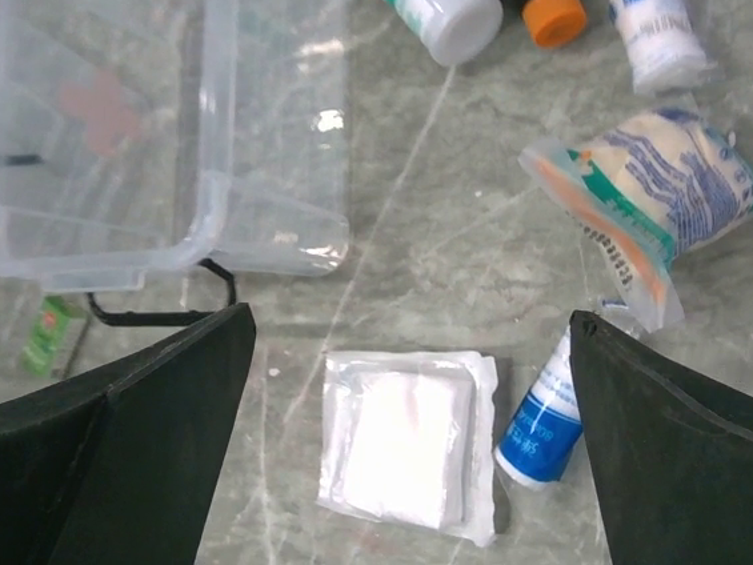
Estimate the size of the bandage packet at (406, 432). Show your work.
Real size ≈ 8.8 cm
Opposite edges: (406, 522), (407, 353)
Apparent size = √((407 − 406)² + (522 − 353)²) = 169 px
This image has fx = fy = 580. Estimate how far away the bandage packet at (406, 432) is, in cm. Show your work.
Depth = focal length × real size ÷ apparent size = 580 × 8.8 ÷ 169 = 30.2 cm
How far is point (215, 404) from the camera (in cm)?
12.5
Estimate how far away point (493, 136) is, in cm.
32.6
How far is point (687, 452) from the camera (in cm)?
8.0
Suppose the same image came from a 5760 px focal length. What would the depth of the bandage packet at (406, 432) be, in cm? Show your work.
Depth = focal length × real size ÷ apparent size = 5760 × 8.8 ÷ 169 = 299.9 cm
